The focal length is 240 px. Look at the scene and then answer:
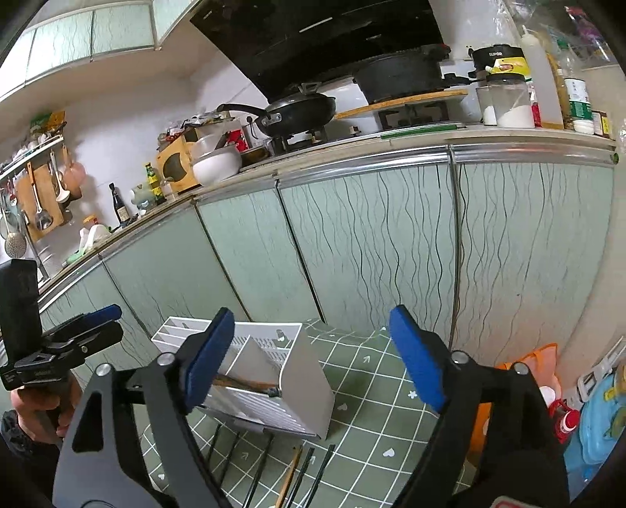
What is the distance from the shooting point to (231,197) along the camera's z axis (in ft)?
2.494

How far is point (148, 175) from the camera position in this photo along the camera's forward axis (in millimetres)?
1144

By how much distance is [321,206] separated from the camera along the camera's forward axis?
608 mm

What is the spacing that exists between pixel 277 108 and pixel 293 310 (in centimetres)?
74.1

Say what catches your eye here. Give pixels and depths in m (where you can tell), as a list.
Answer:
- holder (309,387): 0.247 m
- brown-handled utensil (243,384): 0.222 m
- red-capped bottle (565,422)
- orange bag (545,366)

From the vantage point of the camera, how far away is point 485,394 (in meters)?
0.061

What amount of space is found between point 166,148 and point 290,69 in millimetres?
791

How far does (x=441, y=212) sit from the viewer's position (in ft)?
1.483

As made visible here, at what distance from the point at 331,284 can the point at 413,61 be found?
0.718 m

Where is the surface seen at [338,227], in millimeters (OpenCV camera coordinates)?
(70, -56, 615)

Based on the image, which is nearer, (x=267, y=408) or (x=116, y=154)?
(x=267, y=408)

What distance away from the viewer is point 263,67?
34.18 inches

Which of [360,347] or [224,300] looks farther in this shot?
[224,300]

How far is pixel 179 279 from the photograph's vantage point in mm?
846

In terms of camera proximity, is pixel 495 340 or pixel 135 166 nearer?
pixel 495 340

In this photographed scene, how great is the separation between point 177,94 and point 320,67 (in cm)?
109.7

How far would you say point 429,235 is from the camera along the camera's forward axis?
49.3cm

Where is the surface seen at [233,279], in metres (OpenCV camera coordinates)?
(-0.344, 0.134, 1.029)
